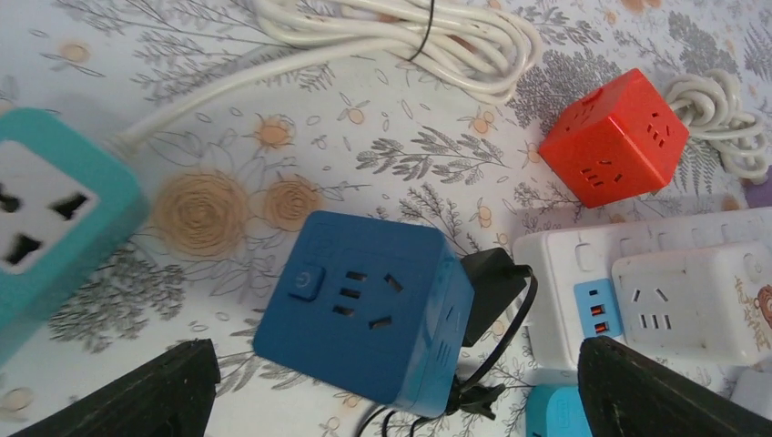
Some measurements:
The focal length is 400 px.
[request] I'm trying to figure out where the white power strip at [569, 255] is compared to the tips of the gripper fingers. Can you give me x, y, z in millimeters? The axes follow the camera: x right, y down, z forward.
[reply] (104, -12, 133)
